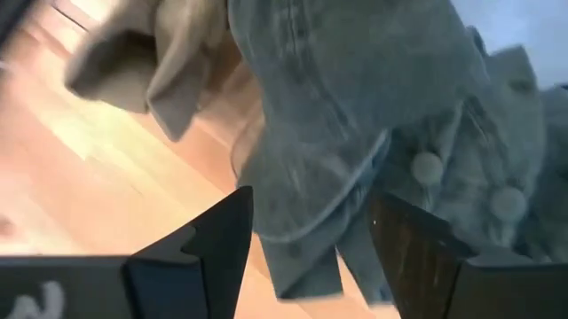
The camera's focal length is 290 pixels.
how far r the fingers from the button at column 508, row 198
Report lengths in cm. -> 11.8 cm
